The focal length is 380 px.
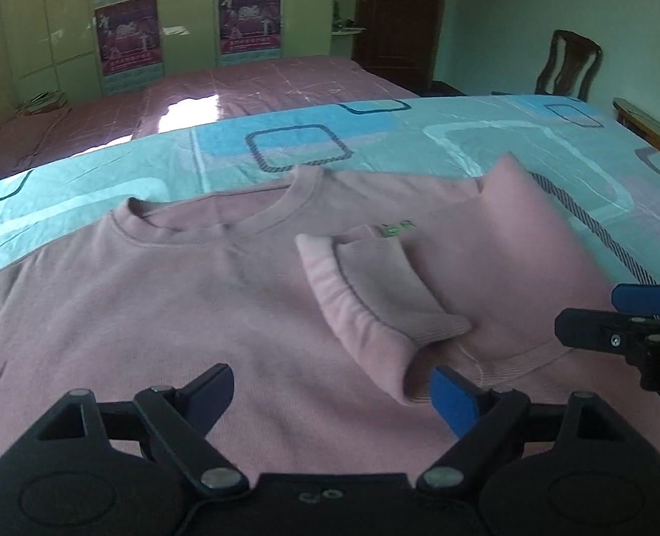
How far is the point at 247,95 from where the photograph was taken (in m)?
1.245

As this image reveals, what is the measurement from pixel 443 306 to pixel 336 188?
0.510 feet

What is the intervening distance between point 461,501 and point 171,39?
2.485 m

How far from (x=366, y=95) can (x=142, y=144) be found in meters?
0.953

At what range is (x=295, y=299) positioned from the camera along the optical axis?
9.49 inches

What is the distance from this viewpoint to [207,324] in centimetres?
22.4

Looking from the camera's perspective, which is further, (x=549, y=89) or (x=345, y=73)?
(x=549, y=89)

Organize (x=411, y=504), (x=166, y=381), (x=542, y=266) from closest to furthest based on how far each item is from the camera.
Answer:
(x=411, y=504)
(x=166, y=381)
(x=542, y=266)

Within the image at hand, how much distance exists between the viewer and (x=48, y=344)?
0.658 feet

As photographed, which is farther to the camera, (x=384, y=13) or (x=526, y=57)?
(x=384, y=13)

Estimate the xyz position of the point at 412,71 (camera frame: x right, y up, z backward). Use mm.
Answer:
(742, 1799, -3057)

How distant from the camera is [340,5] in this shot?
2377 millimetres

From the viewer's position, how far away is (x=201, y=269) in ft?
0.847

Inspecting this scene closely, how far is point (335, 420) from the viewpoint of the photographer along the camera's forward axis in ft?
0.600

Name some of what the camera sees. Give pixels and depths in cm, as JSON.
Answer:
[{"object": "collar", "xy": [221, 210], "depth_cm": 30.7}, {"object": "sweater", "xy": [150, 321], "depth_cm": 22.2}, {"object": "bed", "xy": [393, 135], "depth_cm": 44.2}]

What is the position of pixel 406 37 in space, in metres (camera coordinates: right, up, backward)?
(0.659, 2.020, -2.800)

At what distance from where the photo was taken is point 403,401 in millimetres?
188

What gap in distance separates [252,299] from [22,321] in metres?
0.185
